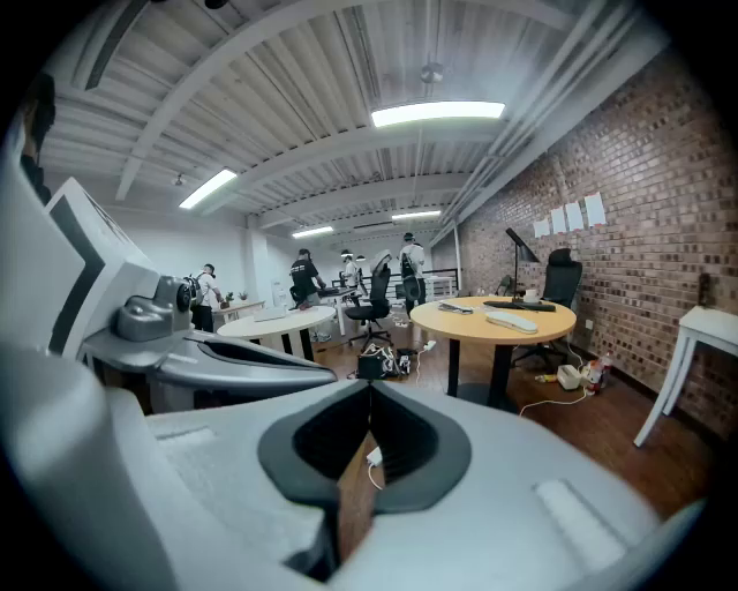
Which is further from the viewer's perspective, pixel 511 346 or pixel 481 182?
pixel 481 182

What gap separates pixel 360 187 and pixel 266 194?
6.653 feet

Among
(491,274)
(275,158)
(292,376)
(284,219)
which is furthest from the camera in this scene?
(284,219)

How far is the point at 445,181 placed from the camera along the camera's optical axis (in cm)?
309.1

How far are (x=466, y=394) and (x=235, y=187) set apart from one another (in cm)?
414.3

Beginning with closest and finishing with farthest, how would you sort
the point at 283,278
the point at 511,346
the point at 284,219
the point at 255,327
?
1. the point at 511,346
2. the point at 255,327
3. the point at 284,219
4. the point at 283,278

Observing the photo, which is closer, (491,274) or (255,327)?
(255,327)

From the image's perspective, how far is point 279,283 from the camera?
15.308 ft

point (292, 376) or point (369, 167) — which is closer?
point (292, 376)

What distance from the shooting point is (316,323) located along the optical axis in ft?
3.90

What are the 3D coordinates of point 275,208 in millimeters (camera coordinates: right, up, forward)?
(-2432, 2187, 3822)

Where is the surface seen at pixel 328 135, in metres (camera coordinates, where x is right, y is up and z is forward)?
(-0.596, 2.206, 1.879)

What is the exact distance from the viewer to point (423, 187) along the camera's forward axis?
319.2 centimetres

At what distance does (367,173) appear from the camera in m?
3.03

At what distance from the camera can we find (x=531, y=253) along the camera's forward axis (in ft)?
2.90

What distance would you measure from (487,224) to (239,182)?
4837 mm

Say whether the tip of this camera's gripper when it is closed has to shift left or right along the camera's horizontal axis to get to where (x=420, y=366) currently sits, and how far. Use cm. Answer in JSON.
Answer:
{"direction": "right", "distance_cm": 54.2}

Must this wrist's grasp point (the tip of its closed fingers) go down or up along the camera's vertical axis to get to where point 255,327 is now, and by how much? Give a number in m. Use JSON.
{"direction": "down", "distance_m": 0.188}

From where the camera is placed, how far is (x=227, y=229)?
127.29 inches

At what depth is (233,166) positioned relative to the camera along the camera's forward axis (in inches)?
76.85

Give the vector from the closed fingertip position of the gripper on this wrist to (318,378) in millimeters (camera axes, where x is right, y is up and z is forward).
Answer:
(-26, 1, -6)

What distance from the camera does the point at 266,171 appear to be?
2.08 m

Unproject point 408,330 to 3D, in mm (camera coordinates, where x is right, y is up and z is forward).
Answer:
(658, -630, 2963)

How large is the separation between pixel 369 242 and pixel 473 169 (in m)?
3.54

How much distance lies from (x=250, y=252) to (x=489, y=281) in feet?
18.90

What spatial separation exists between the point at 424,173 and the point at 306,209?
274.5 cm

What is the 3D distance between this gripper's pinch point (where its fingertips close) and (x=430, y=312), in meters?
1.06
